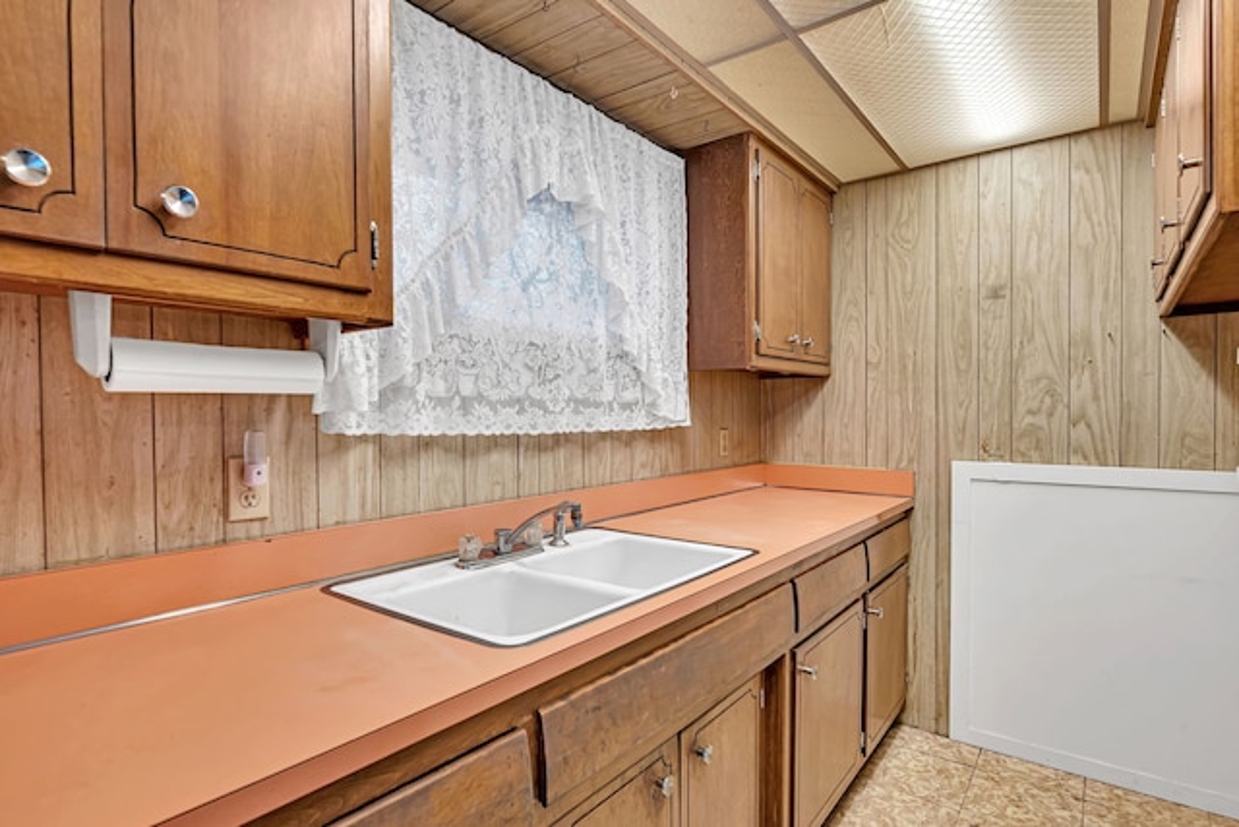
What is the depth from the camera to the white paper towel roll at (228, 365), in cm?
106.7
